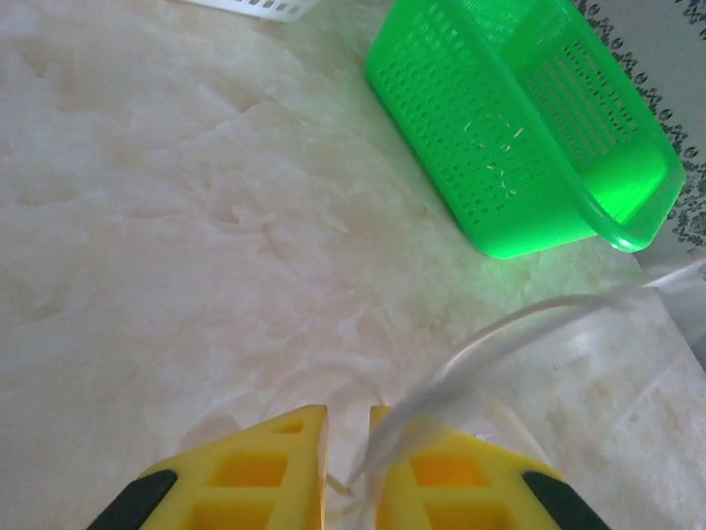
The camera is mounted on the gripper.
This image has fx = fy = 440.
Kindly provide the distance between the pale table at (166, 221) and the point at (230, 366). 6.9 cm.
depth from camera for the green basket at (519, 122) 24.5 cm.
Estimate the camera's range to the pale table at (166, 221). 19.0 cm.
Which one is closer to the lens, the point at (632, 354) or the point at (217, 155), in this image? The point at (217, 155).
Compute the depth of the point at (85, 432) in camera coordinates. 14.0 cm.
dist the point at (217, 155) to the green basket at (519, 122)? 16.7 cm.
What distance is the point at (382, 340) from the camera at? 23.5 cm.
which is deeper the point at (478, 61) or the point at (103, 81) The point at (478, 61).
